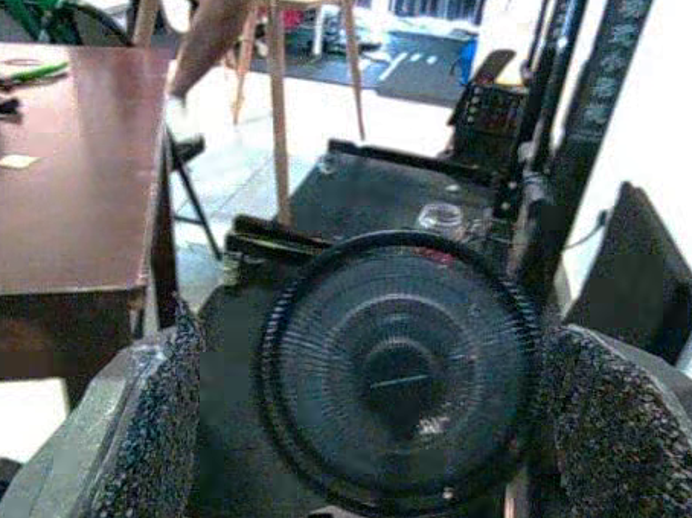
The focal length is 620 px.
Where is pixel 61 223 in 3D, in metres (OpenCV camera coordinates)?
(-0.205, -0.026, 0.443)

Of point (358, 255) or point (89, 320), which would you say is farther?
point (358, 255)

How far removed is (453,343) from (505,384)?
2.90 inches

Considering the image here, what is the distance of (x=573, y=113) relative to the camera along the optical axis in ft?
2.853

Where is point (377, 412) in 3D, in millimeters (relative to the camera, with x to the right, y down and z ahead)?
(36, 176, 716)

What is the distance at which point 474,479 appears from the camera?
707mm

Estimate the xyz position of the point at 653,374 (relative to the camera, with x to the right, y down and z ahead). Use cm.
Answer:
(4.2, 1.6, 8.6)

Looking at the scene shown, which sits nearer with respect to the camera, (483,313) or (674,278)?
(483,313)

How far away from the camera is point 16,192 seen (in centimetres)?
48.5

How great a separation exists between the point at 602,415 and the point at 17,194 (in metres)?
0.494

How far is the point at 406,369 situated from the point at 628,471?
0.622 metres

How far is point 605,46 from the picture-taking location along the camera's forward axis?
818 millimetres

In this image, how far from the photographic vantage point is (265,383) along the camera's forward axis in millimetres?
711

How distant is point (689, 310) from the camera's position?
92.2cm

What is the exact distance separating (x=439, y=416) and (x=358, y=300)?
0.526 ft

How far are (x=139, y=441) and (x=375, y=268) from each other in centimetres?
63.3

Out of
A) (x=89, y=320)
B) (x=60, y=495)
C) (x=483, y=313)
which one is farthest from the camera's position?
(x=483, y=313)

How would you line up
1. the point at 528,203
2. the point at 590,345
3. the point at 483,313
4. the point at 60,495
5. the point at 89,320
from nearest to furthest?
the point at 60,495 < the point at 590,345 < the point at 89,320 < the point at 483,313 < the point at 528,203

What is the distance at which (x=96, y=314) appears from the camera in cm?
38.1

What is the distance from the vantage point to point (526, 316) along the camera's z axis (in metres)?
0.700

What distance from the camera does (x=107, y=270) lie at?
1.284 ft

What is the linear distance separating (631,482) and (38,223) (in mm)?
443

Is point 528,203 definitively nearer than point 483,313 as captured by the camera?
No
